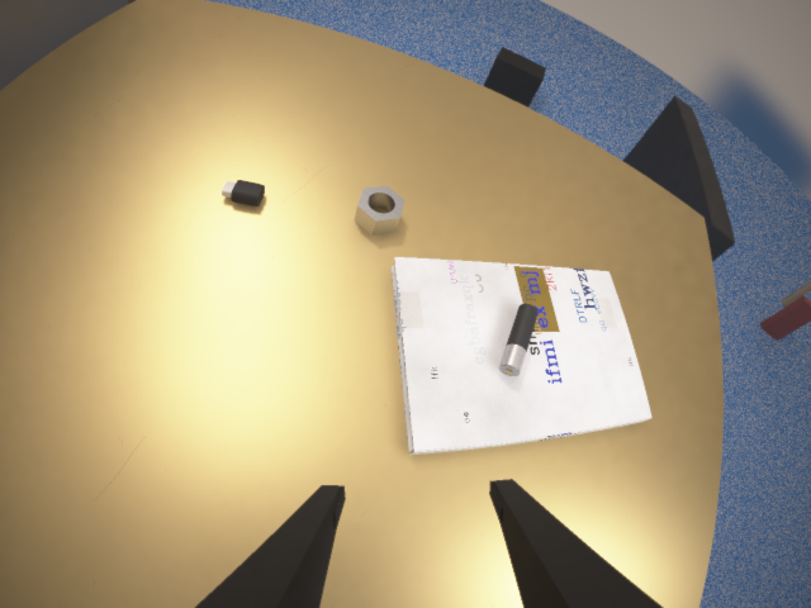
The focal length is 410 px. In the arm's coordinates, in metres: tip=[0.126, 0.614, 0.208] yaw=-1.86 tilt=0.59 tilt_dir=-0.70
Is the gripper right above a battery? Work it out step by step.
Battery: at (518, 340)
Going straight down, the gripper lands at: (364, 497)
Offset right in the image ≈ 0.094 m
Offset up in the image ≈ 0.094 m
Image right, in the arm's axes = (cos(yaw), sin(yaw)) = (cos(-1.86), sin(-1.86)) = (-0.285, -0.958)
Image up, in the arm's axes = (-sin(yaw), cos(yaw)) = (0.958, -0.285)
Move = offset right × image right + offset up × image up = 0.094 × (-0.285, -0.958) + 0.094 × (0.958, -0.285) = (0.063, -0.117) m
Target = tip + move = (0.126, 0.614) + (0.063, -0.117) = (0.189, 0.497) m
Distance to move = √(0.063² + (-0.117)²) = 0.133 m
Lined up (within 0.02 m)? 0.133 ≥ 0.02, so no
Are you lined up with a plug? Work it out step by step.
Plug: at (243, 191)
Going straight down, the gripper lands at: (364, 497)
Offset right in the image ≈ -0.095 m
Offset up in the image ≈ 0.201 m
Image right, in the arm's axes = (cos(yaw), sin(yaw)) = (cos(-1.86), sin(-1.86)) = (-0.285, -0.958)
Image up, in the arm's axes = (-sin(yaw), cos(yaw)) = (0.958, -0.285)
Move = offset right × image right + offset up × image up = -0.095 × (-0.285, -0.958) + 0.201 × (0.958, -0.285) = (0.220, 0.034) m
Target = tip + move = (0.126, 0.614) + (0.220, 0.034) = (0.346, 0.648) m
Distance to move = √(0.220² + 0.034²) = 0.223 m
Lined up (within 0.02 m)? 0.223 ≥ 0.02, so no
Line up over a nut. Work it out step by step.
Nut: at (382, 202)
Going straight down, the gripper lands at: (364, 497)
Offset right in the image ≈ 0.009 m
Offset up in the image ≈ 0.209 m
Image right, in the arm's axes = (cos(yaw), sin(yaw)) = (cos(-1.86), sin(-1.86)) = (-0.285, -0.958)
Image up, in the arm's axes = (-sin(yaw), cos(yaw)) = (0.958, -0.285)
Move = offset right × image right + offset up × image up = 0.009 × (-0.285, -0.958) + 0.209 × (0.958, -0.285) = (0.198, -0.068) m
Target = tip + move = (0.126, 0.614) + (0.198, -0.068) = (0.324, 0.546) m
Distance to move = √(0.198² + (-0.068)²) = 0.209 m
Lined up before the move (within 0.02 m)? 0.209 ≥ 0.02, so no
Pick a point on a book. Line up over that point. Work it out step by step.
Book: at (472, 342)
Going straight down, the gripper lands at: (364, 497)
Offset right in the image ≈ 0.067 m
Offset up in the image ≈ 0.096 m
Image right, in the arm's axes = (cos(yaw), sin(yaw)) = (cos(-1.86), sin(-1.86)) = (-0.285, -0.958)
Image up, in the arm's axes = (-sin(yaw), cos(yaw)) = (0.958, -0.285)
Move = offset right × image right + offset up × image up = 0.067 × (-0.285, -0.958) + 0.096 × (0.958, -0.285) = (0.073, -0.092) m
Target = tip + move = (0.126, 0.614) + (0.073, -0.092) = (0.199, 0.522) m
Distance to move = √(0.073² + (-0.092)²) = 0.117 m
Lined up before the move (within 0.02 m)? 0.117 ≥ 0.02, so no
